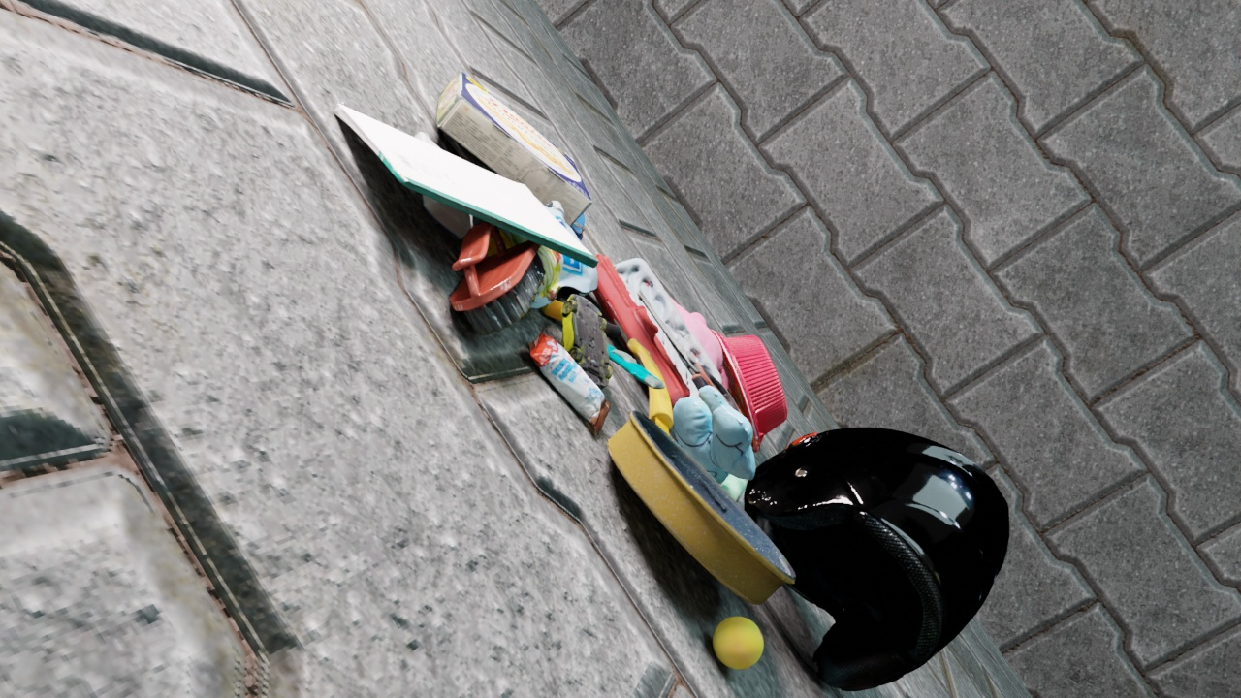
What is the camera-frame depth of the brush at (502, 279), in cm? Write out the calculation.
Edges: (521, 241), (481, 335)
Physical size parallel to the image plane ≈ 8.2 cm
Size in the image = √((521 - 481)² + (335 - 241)²) = 102 px
Focal length ≈ 890 px
Depth = focal length × physical size / size in the image = 890 × 8.2 / 102 = 71.5 cm
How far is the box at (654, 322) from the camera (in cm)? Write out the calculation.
Edges: (598, 253), (696, 393)
Physical size parallel to the image plane ≈ 20.4 cm
Size in the image = √((696 - 598)² + (393 - 253)²) = 171 px
Depth = focal length × physical size / size in the image = 890 × 20.4 / 171 = 106.2 cm
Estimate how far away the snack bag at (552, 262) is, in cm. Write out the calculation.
Edges: (551, 201), (587, 294)
Physical size parallel to the image plane ≈ 9.9 cm
Size in the image = √((587 - 551)² + (294 - 201)²) = 100 px
Depth = focal length × physical size / size in the image = 890 × 9.9 / 100 = 88.1 cm
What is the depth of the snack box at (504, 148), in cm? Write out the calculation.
Edges: (441, 93), (589, 206)
Physical size parallel to the image plane ≈ 21.3 cm
Size in the image = √((589 - 441)² + (206 - 93)²) = 186 px
Depth = focal length × physical size / size in the image = 890 × 21.3 / 186 = 101.9 cm
